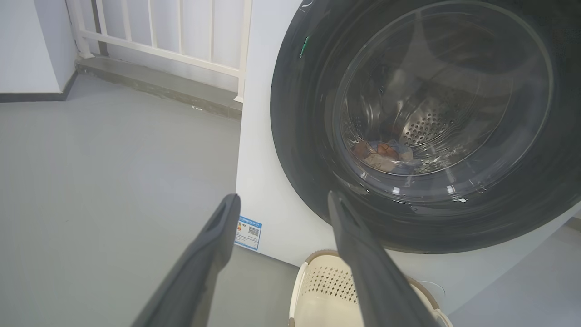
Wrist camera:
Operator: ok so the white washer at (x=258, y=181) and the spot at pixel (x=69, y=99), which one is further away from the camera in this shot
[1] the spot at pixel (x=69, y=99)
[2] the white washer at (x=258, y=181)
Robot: 1
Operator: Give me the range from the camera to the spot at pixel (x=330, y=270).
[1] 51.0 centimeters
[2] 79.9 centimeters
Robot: 1
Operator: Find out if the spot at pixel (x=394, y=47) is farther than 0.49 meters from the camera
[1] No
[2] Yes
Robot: 1
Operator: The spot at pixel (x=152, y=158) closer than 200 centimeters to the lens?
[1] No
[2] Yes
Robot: 2
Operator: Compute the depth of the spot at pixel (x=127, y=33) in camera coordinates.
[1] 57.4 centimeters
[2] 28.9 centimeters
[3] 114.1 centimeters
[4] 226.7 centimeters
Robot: 3
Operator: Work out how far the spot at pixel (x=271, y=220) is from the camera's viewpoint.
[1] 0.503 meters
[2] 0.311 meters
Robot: 1
